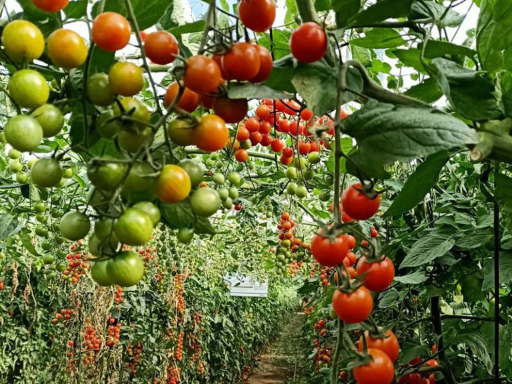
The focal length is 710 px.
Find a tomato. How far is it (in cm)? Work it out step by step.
Position in the image: (309, 43)
Edges: (303, 62), (314, 23)
Size in the image = sqrt((314 - 303)^2 + (62 - 23)^2) = 41 px
Physical size ≈ 3.0 cm
Depth = focal length * physical size / size in the image = 710 * 3.0 / 41 = 52.0 cm
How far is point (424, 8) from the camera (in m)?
0.68
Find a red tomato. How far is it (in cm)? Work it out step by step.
Position in the image: (353, 305)
Edges: (333, 306), (373, 304)
Size in the image = sqrt((373 - 333)^2 + (306 - 304)^2) = 40 px
Physical size ≈ 3.0 cm
Depth = focal length * physical size / size in the image = 710 * 3.0 / 40 = 53.2 cm
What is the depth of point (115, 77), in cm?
50.5
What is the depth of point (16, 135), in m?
0.50
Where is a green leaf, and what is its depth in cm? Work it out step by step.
Position in the image: (404, 132)
Edges: (345, 131), (476, 135)
Size in the image = sqrt((476 - 345)^2 + (135 - 131)^2) = 131 px
Physical size ≈ 9.6 cm
Depth = focal length * physical size / size in the image = 710 * 9.6 / 131 = 52.0 cm
